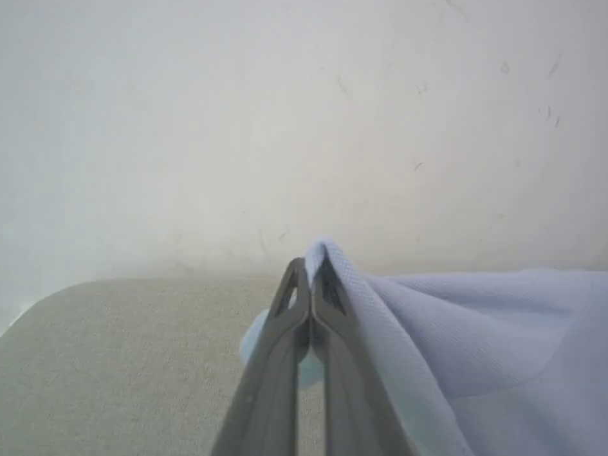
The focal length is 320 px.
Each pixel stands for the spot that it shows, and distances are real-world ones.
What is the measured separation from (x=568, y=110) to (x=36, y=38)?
690mm

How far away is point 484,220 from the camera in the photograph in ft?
1.63

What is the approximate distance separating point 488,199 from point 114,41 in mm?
560

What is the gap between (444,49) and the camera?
36.5cm

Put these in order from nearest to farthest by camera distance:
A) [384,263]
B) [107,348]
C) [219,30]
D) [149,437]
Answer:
[149,437]
[107,348]
[219,30]
[384,263]

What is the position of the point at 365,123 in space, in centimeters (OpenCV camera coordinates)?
(8.3, -14.3, 42.7)

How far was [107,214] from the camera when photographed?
20.11 inches

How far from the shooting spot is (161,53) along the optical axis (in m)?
0.40

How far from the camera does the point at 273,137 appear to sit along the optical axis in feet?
1.47

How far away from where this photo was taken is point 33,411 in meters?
0.27

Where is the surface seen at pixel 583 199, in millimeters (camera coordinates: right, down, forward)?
(433, -45, 458)

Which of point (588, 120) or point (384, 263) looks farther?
point (384, 263)

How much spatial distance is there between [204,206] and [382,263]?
31.6cm

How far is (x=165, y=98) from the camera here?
42.3 cm

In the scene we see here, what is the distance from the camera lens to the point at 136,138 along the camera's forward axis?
1.470ft

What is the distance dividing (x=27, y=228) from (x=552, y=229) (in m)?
0.87

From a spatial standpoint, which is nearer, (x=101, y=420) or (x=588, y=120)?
(x=101, y=420)
